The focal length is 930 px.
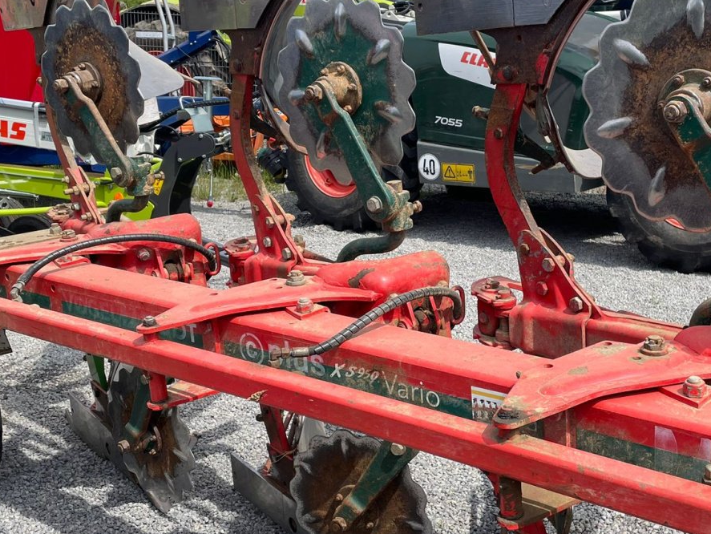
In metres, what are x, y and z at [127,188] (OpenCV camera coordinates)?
(-0.84, -0.29, 3.53)

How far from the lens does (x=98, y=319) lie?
9.30 feet

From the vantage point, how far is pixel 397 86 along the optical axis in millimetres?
2610

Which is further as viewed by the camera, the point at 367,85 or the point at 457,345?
the point at 367,85

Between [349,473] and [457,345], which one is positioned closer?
[457,345]

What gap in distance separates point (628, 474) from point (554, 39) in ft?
3.76

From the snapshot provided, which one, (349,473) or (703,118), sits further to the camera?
(349,473)

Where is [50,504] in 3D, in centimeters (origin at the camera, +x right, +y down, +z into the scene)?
(-105, 83, 335)

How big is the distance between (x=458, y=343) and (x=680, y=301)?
3539 millimetres

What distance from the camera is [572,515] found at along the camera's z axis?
2.72 meters

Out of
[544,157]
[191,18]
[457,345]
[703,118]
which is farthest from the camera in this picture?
[191,18]

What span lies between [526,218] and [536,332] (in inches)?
11.7

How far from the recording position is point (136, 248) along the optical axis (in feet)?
11.4

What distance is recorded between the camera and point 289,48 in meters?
2.81

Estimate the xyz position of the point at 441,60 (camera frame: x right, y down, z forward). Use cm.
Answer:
(63, -151, 672)

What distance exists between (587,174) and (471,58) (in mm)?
4226

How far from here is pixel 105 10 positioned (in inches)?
132

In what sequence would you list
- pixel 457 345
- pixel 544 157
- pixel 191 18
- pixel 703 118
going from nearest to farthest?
pixel 703 118 → pixel 457 345 → pixel 544 157 → pixel 191 18

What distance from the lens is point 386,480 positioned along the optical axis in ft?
8.15

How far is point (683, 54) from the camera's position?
1.83m

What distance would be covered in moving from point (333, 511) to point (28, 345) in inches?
117

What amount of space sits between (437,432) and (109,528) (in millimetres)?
1824

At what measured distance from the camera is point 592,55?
5824 millimetres
